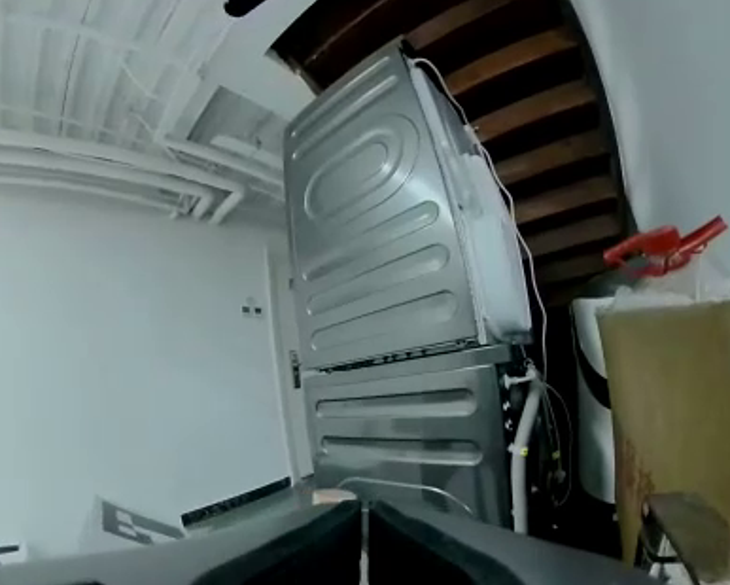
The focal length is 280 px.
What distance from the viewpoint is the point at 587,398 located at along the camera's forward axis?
2.782ft

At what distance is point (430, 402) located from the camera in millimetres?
494

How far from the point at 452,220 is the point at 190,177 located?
6.204 feet

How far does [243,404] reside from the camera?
1.93 metres

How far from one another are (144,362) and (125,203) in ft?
3.85

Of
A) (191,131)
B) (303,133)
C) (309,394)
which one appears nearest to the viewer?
(309,394)

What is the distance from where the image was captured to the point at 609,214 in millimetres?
1481

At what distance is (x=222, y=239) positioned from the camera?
2.25 metres

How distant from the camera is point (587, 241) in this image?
5.108 feet

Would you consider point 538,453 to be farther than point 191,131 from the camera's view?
No

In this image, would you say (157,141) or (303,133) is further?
(157,141)

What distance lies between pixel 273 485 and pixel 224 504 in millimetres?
421

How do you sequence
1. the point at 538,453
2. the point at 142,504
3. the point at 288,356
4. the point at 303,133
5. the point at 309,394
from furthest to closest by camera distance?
the point at 288,356 → the point at 142,504 → the point at 303,133 → the point at 309,394 → the point at 538,453

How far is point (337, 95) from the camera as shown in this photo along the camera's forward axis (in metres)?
0.78

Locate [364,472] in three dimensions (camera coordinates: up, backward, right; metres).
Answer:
(-0.399, -0.556, -0.002)

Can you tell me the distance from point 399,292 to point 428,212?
0.17 metres

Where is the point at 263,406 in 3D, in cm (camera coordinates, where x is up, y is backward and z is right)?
(-86.5, -204.1, -80.3)

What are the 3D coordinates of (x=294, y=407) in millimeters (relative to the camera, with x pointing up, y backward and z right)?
(-949, -2213, -602)

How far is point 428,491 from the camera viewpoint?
45.6 centimetres

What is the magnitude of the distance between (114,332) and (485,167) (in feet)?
6.89

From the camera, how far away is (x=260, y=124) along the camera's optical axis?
1.83 metres

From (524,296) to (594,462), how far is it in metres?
0.78

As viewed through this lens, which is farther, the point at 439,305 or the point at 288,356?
the point at 288,356
